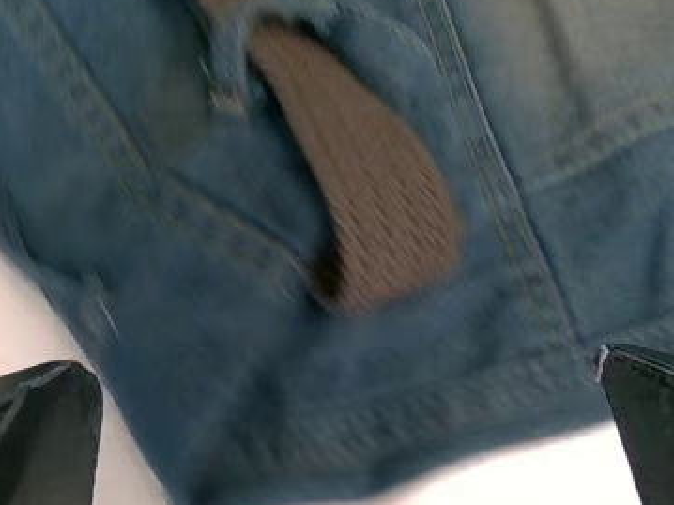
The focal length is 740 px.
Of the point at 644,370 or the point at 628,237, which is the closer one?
the point at 644,370

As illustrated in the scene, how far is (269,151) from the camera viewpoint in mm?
216

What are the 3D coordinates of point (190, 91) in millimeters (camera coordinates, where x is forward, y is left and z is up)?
(226, 45, 49)

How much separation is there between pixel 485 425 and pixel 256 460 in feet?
0.20

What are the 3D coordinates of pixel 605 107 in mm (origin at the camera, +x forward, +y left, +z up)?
(231, -81, 44)

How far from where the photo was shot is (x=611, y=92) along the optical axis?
0.766ft

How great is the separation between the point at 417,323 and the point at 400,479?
0.04 meters

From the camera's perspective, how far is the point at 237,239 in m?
0.20

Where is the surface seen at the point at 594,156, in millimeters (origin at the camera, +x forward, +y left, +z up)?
(224, -76, 28)

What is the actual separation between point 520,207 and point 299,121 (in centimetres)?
6.9

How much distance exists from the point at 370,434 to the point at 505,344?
4.5 centimetres

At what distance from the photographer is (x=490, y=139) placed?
0.734ft

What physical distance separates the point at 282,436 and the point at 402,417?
33 millimetres

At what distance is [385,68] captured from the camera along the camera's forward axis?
0.23 meters

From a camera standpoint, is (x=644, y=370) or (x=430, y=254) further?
(x=430, y=254)

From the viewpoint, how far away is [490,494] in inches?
7.71

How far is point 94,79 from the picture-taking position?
0.756ft

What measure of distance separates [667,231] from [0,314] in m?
0.20

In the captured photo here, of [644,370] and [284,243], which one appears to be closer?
[644,370]

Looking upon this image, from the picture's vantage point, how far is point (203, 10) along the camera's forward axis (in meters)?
0.23

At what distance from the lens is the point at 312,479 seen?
0.626ft
